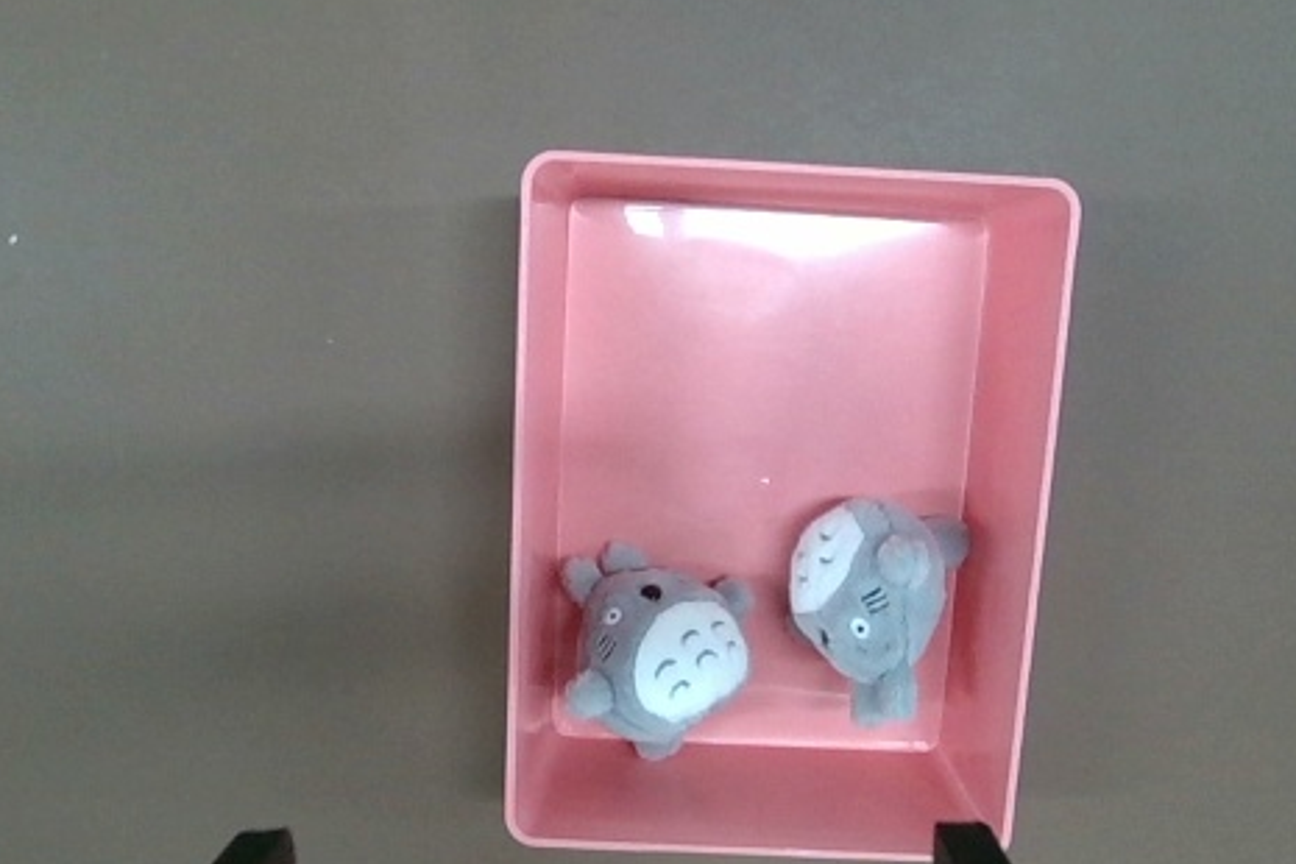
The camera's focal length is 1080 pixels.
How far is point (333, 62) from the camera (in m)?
0.54
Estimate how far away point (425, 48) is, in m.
0.54
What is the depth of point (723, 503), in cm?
58.6
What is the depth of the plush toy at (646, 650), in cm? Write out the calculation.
Real size ≈ 8.4 cm
Opposite edges: (581, 650), (748, 650)
Size in the image = 748 - 581 = 167 px
Depth = focal length · real size / size in the image = 1080 · 8.4 / 167 = 54.3 cm
